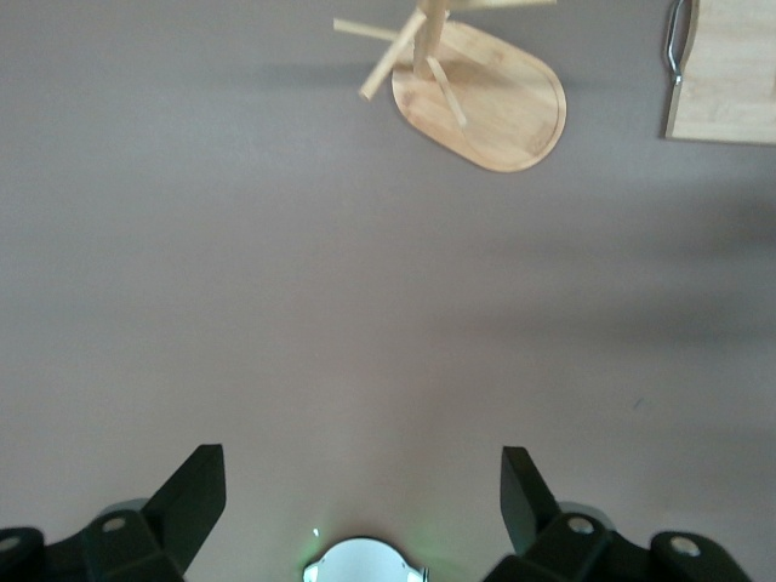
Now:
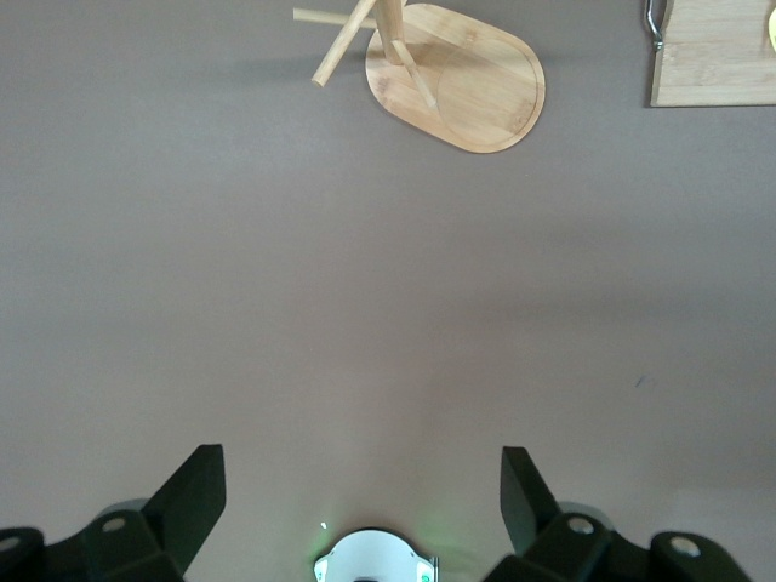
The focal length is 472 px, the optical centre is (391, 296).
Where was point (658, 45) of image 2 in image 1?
[677, 80]
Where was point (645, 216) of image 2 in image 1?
[653, 243]
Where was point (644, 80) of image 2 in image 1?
[660, 112]
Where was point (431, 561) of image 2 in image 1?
[421, 572]
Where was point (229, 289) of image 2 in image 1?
[238, 289]
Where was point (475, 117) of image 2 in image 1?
[496, 136]
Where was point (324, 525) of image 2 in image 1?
[316, 532]
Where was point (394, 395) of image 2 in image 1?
[396, 405]
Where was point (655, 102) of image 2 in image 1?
[670, 134]
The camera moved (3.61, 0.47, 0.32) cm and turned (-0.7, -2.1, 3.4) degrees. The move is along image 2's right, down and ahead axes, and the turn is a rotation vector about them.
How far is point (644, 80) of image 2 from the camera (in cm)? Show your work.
In image 1: (660, 112)
Lens distortion: small
Corrected for the turn = (660, 112) rotated by (0.7, 2.1, -3.4) degrees = (673, 85)
Parallax in x = 673 - 644 = 29 px
Pixels from centre = 673 - 391 = 282 px
Depth = (focal length * move right - pixels from centre * move ahead) / parallax = (472 * 3.61 - 282 * 0.32) / 29 = (1703.92 - 90.24) / 29 = 1613.68 / 29 = 55.6 cm
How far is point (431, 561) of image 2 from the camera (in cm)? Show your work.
In image 1: (421, 572)
Lens distortion: small
Corrected for the turn = (421, 572) rotated by (0.7, 2.1, -3.4) degrees = (454, 563)
Parallax in x = 454 - 431 = 23 px
Pixels from centre = 454 - 391 = 63 px
Depth = (focal length * move right - pixels from centre * move ahead) / parallax = (472 * 3.61 - 63 * 0.32) / 23 = (1703.92 - 20.16) / 23 = 1683.76 / 23 = 73.2 cm
